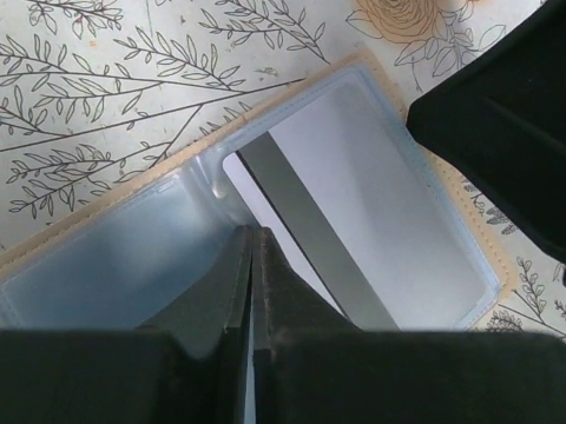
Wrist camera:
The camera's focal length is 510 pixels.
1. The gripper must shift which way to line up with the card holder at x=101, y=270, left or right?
left
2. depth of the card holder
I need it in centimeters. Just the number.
13.8
